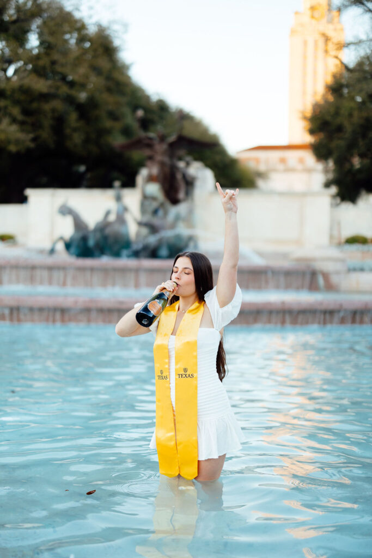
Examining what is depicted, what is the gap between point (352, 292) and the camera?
16375 mm

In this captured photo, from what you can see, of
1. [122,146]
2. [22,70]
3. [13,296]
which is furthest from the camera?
[22,70]

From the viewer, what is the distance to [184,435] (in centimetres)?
310

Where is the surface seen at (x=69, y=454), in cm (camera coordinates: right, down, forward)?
(-74, 112, 423)

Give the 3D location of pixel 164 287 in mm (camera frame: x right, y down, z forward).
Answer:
(-101, 42, 3068)

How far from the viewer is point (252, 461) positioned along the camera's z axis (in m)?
4.13

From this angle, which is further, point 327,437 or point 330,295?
point 330,295

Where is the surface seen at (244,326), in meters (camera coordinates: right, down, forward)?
(0.92, 0.75, 10.51)

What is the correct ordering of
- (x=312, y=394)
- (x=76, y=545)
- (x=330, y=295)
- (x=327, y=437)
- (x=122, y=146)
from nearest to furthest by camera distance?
(x=76, y=545) → (x=327, y=437) → (x=312, y=394) → (x=330, y=295) → (x=122, y=146)

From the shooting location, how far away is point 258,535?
298 centimetres

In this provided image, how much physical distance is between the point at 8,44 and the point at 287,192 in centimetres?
1425

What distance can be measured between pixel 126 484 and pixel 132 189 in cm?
2662

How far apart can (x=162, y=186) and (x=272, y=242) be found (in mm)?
7782

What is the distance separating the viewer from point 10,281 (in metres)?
15.8

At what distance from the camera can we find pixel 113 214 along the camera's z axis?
29328 millimetres

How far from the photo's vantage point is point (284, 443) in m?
4.52

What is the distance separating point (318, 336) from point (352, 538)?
7006 mm

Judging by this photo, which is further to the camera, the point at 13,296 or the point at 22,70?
the point at 22,70

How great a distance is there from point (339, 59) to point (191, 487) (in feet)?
65.3

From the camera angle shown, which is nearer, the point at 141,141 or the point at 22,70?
the point at 141,141

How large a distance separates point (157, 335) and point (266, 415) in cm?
230

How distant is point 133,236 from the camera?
27.5 meters

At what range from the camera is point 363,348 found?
28.7ft
